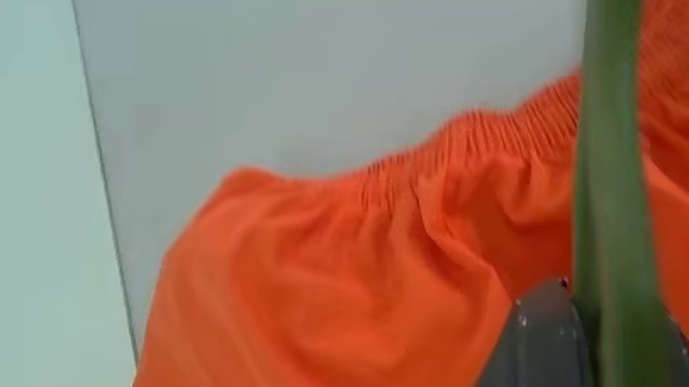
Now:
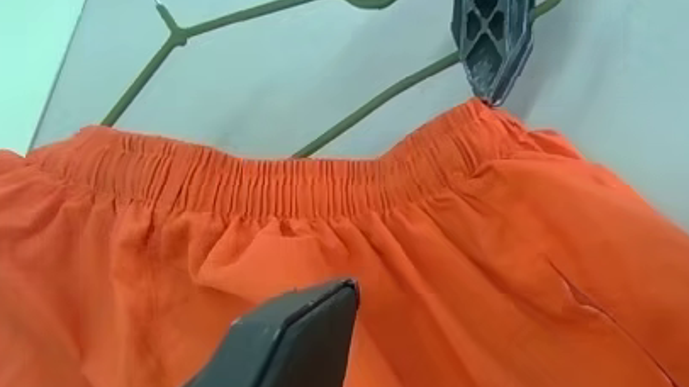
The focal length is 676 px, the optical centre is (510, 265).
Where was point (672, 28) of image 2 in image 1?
out of view
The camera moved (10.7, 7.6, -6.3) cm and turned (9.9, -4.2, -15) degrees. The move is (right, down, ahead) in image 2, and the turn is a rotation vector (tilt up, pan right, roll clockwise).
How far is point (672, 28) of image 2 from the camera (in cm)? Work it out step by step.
In image 1: out of view, so can't triangulate
Depth ≈ 30.4 cm
